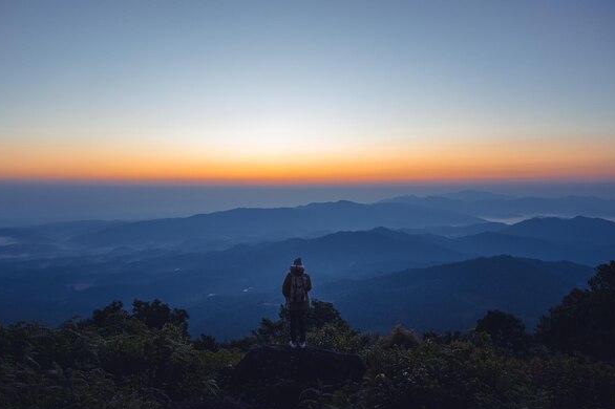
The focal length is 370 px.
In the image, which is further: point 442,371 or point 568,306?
point 568,306

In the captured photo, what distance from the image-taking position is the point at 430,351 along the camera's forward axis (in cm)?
930

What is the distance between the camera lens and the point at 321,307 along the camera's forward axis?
102 feet

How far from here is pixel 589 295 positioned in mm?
26896

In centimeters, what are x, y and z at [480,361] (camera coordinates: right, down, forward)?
(419, 383, 900)

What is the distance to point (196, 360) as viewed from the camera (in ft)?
35.3

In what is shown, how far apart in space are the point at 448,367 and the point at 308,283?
4468mm

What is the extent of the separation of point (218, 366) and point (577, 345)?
2515 centimetres

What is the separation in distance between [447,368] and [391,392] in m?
1.56

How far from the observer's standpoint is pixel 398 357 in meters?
9.33

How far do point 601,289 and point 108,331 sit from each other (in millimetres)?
31712

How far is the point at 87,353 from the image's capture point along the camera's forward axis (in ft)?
31.9

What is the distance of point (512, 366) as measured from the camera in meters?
10.4

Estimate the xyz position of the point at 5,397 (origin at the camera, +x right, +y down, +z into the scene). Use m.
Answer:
(-5.17, 3.32, 6.17)

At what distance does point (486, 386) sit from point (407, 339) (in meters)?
5.44

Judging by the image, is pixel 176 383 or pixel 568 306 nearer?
pixel 176 383

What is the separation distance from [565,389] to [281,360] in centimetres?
705

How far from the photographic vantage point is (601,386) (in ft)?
30.0

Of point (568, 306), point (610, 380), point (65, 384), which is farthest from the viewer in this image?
point (568, 306)

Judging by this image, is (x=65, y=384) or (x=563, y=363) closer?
(x=65, y=384)

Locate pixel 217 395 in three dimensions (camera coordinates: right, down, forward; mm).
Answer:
(-2145, 4573, 8686)

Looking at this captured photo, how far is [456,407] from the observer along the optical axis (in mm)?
7353

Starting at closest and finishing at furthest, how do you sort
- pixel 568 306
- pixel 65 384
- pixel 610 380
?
pixel 65 384, pixel 610 380, pixel 568 306
